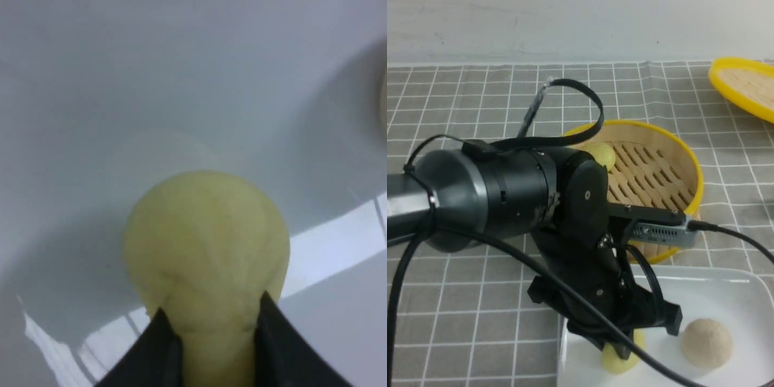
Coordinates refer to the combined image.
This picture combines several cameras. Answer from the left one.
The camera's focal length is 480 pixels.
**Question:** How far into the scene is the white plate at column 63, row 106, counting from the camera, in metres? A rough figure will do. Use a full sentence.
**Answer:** Seen from the camera, the white plate at column 63, row 106 lies at a depth of 0.13 metres.

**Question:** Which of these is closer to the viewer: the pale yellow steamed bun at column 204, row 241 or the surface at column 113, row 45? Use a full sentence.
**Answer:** Of the pale yellow steamed bun at column 204, row 241 and the surface at column 113, row 45, the camera is closer to the pale yellow steamed bun at column 204, row 241.

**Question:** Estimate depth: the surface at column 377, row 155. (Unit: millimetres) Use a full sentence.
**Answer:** The depth of the surface at column 377, row 155 is 158 millimetres.

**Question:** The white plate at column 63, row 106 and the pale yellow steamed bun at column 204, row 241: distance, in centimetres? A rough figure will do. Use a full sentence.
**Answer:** The vector from the white plate at column 63, row 106 to the pale yellow steamed bun at column 204, row 241 has a length of 5 centimetres.

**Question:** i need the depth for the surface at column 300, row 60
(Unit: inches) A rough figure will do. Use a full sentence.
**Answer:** The range from the camera to the surface at column 300, row 60 is 6 inches.

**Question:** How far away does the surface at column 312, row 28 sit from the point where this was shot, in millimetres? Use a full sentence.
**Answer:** Along the camera's viewing axis, the surface at column 312, row 28 is 140 millimetres out.

